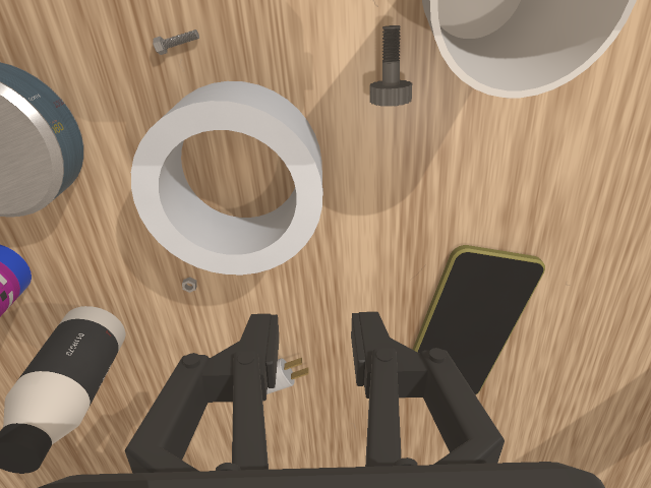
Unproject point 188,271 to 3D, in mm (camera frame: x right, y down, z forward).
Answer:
(-102, 21, 331)

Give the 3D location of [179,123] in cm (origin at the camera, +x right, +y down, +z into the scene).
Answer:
(-7.4, -6.1, 22.6)

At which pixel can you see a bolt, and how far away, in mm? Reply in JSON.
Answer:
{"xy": [391, 81], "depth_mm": 248}

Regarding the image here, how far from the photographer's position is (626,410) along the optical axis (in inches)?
16.59

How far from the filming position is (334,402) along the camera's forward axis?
1.340 ft

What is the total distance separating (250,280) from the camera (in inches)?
13.23

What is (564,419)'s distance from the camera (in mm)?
427

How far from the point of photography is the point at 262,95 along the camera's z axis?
0.248m

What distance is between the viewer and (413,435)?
43.5 centimetres

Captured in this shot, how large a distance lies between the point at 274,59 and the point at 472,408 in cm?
21.7

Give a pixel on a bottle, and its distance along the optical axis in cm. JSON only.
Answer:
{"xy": [58, 386], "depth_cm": 28.4}

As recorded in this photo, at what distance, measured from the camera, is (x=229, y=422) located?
0.420m

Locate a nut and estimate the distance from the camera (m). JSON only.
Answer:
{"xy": [187, 287], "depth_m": 0.336}

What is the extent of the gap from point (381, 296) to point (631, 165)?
7.48 inches

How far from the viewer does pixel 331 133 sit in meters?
0.279

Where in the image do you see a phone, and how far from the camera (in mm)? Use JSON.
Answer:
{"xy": [478, 307], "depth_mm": 343}

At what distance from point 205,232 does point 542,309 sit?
26.6cm

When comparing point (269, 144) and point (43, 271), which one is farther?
point (43, 271)

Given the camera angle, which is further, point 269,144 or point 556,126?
point 556,126

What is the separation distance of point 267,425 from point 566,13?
39.1cm
